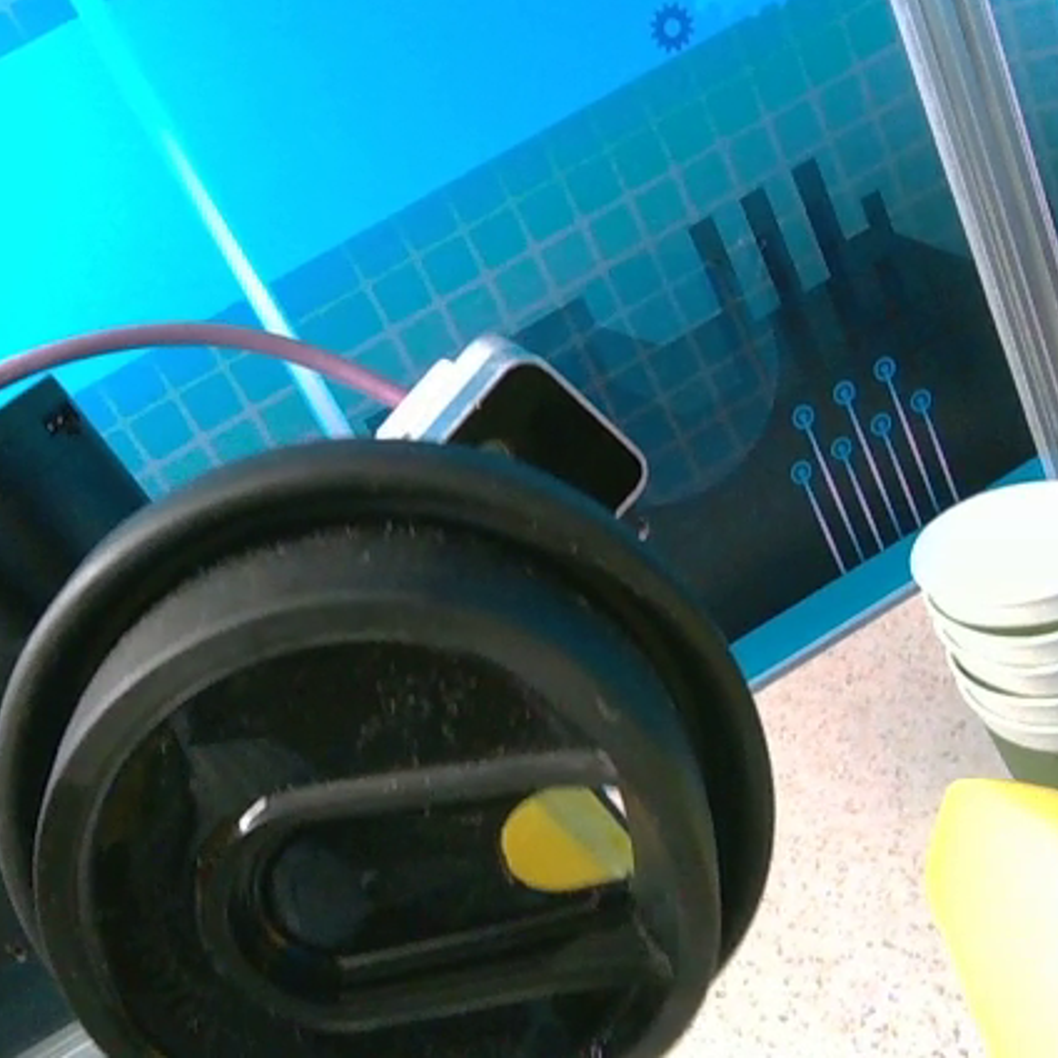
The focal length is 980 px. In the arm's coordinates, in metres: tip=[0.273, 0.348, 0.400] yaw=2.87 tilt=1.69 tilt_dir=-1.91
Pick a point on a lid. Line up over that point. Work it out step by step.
Lid: at (1039, 552)
Going straight down, the gripper lands at: (552, 1009)
Error right in the image ~ 0.186 m
Error up in the image ~ 0.308 m
Image right, in the arm's axes = (cos(yaw), sin(yaw)) = (cos(2.87), sin(2.87)) = (-0.963, 0.268)
Image up, in the arm's axes = (-sin(yaw), cos(yaw)) = (-0.268, -0.963)
Move = error right * image right + error up * image up = 0.186 * (-0.963, 0.268) + 0.308 * (-0.268, -0.963) = (-0.262, -0.247) m
New position = tip + move = (0.273, 0.348) + (-0.262, -0.247) = (0.011, 0.101) m
Distance to move = sqrt((-0.262)**2 + (-0.247)**2) = 0.360 m
Already lined up (within 0.02 m)? 0.360 >= 0.02, so no
